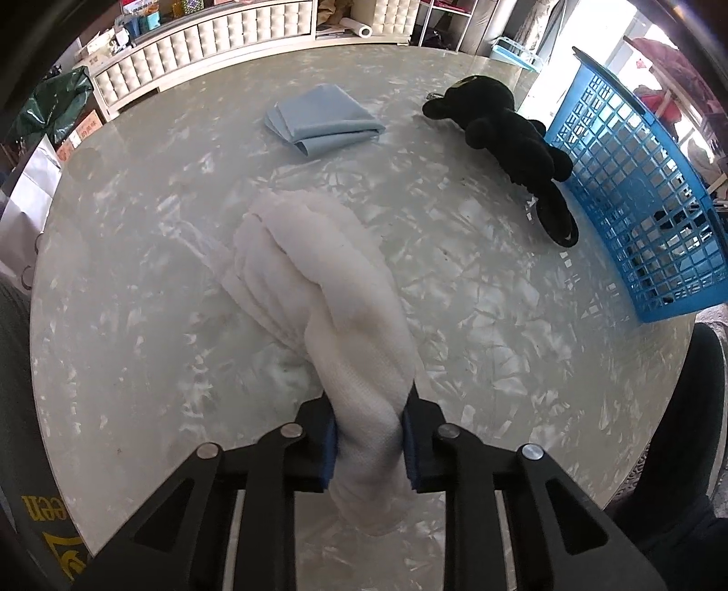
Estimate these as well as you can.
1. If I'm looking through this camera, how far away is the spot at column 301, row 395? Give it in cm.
12.2
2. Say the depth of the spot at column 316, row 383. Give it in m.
0.125
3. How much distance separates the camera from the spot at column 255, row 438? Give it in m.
0.112
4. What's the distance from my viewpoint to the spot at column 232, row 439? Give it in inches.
4.4
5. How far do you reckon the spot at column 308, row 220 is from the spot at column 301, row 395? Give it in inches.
3.1
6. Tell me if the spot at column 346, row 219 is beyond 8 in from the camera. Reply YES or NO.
NO
